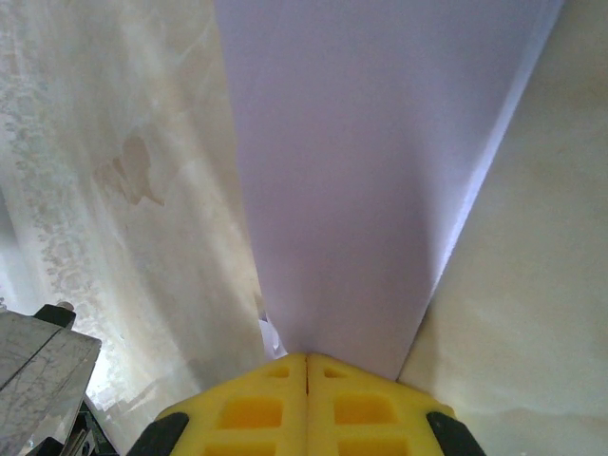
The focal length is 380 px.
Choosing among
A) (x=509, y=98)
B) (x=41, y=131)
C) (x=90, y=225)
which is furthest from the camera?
(x=41, y=131)

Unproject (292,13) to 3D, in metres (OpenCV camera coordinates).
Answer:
(-0.002, -0.041, 0.070)

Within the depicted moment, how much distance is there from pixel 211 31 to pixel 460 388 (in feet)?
0.31

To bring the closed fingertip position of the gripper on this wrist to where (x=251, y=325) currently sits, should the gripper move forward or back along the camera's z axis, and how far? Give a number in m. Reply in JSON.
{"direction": "forward", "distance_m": 0.018}

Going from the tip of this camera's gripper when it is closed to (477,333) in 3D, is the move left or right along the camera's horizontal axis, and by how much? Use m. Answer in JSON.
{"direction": "right", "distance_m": 0.027}

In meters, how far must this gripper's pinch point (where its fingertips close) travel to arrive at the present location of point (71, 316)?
0.06

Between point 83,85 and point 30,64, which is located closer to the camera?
point 83,85

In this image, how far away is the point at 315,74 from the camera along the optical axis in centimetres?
6.9

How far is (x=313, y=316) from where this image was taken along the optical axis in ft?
0.29

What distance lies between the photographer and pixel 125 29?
121 millimetres

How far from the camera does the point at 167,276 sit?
0.490 ft

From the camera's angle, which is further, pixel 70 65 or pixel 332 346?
pixel 70 65

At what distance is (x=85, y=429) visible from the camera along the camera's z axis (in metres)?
0.14

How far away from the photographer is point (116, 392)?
29.2cm

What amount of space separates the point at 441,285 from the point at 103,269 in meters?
0.21

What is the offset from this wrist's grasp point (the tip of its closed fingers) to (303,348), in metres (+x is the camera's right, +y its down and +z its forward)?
(-0.001, -0.006, 0.000)

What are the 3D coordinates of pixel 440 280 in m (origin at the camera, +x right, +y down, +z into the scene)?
(0.023, 0.008, 0.062)

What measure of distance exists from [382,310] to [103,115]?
145 mm

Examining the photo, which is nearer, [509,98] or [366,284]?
[509,98]

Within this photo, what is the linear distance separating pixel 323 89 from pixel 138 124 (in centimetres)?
9.1

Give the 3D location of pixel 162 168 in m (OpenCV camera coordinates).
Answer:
(-0.048, -0.022, 0.128)

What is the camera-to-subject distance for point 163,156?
12.5 centimetres

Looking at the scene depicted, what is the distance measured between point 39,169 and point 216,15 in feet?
0.91

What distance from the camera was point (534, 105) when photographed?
0.152ft

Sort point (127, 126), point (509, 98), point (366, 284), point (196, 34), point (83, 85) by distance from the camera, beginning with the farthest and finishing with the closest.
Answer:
point (83, 85), point (127, 126), point (196, 34), point (366, 284), point (509, 98)

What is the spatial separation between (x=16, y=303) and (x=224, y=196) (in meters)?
0.67

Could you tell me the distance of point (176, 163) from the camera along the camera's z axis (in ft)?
0.39
